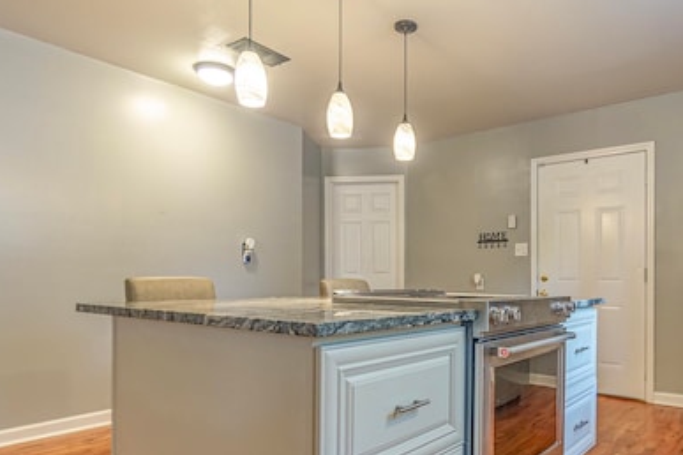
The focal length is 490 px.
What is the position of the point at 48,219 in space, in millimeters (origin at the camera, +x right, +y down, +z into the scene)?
(-1740, -22, 3338)

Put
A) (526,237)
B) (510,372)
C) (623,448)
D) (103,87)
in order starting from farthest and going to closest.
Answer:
(526,237) > (103,87) > (623,448) > (510,372)

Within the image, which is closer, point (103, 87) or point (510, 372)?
point (510, 372)

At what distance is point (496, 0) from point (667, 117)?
1997mm

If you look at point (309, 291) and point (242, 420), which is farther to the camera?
point (309, 291)

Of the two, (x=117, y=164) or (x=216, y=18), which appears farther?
(x=117, y=164)

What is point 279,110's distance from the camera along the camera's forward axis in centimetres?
443

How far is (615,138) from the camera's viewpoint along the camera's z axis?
12.6 ft

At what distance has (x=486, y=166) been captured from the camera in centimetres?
473

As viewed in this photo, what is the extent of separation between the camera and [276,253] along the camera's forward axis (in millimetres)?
4595

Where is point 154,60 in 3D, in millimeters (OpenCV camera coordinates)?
(-1164, -1049, 3540)

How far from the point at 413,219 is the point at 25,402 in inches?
139

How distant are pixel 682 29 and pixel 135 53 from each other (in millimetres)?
3267

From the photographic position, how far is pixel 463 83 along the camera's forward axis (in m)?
3.62

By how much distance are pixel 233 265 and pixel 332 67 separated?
1787mm

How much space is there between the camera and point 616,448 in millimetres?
2484

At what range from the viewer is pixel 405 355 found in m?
1.24

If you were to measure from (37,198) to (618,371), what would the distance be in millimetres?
4231

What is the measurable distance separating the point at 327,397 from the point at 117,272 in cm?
292

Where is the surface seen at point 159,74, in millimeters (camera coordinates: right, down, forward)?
(-1214, -1029, 3783)

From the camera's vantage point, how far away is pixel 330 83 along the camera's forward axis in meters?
3.75

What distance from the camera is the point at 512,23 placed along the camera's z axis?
2736 mm

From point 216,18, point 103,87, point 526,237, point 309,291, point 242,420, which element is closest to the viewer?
point 242,420
